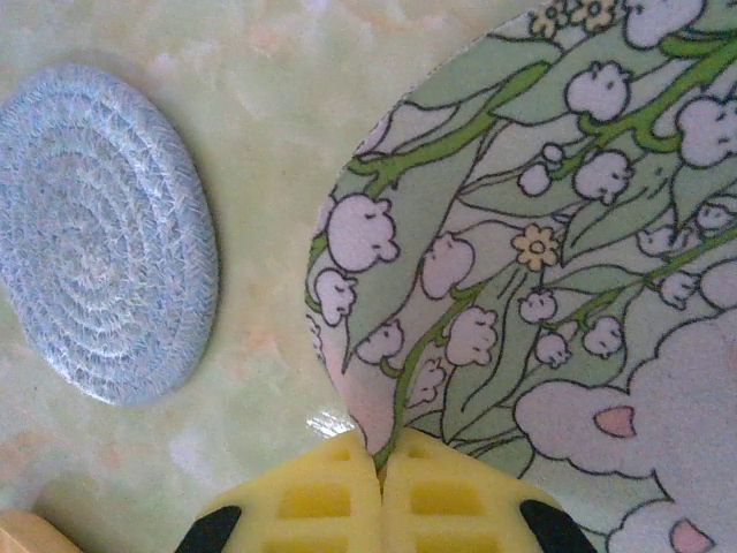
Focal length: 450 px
Input: Going by depth from the camera, is the surface at 273,422 the nearer one relative to the surface at 697,483?
Output: No.
Input: I need the actual distance from the surface at 697,483 to the surface at 273,422, not the on-screen one.
Output: About 9.6 cm.
Input: In terms of depth, which comes first from the camera: the surface at 369,455 or the surface at 73,516?
Output: The surface at 369,455.
Input: how far away is the surface at 147,218 from the camera in this shot
Output: About 12.3 cm.
Input: camera to the surface at 244,156 distance pls
Output: About 11.2 cm.
Input: Measure the surface at 73,516 to the surface at 147,218, straight line.
Output: About 14.5 cm.
Input: How far away does the surface at 119,236 sit from the point where this was shot?
Output: About 13.0 cm.
